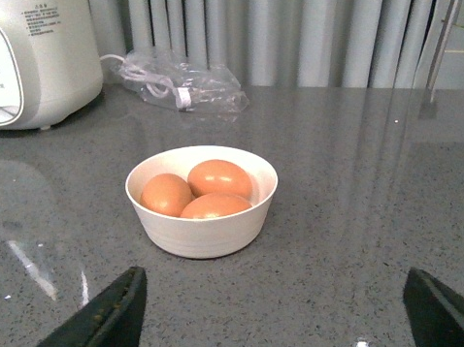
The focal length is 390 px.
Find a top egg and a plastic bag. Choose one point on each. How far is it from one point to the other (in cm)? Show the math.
Top egg: pixel (215, 175), depth ≈ 32.4 cm
Plastic bag: pixel (171, 83), depth ≈ 59.9 cm
Offset in the image plane ≈ 17.7 cm
Depth offset = 59.9 - 32.4 = 27.5 cm
Straight-line distance = √(offset in the image plane² + depth offset²) = √(17.7² + 27.5²) = 32.7 cm
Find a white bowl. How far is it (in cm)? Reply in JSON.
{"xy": [199, 238], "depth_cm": 26.9}
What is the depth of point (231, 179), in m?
0.32
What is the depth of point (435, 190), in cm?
38.4
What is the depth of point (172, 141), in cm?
48.6
